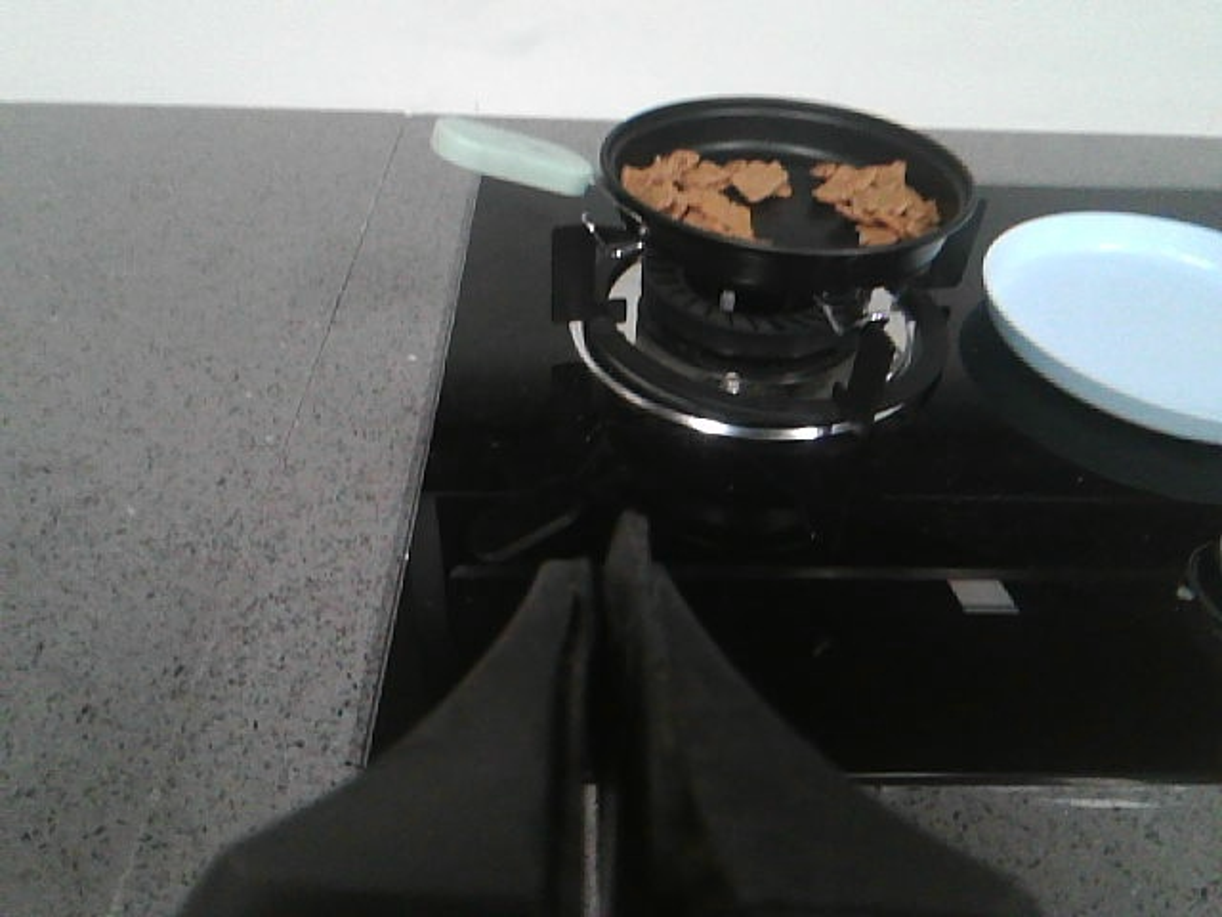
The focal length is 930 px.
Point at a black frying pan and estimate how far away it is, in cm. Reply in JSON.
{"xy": [787, 214], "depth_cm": 42.4}
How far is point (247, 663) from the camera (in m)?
0.31
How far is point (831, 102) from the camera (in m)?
0.69
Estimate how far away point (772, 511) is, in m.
0.37
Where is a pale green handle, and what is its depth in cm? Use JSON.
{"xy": [510, 155], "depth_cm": 35.2}
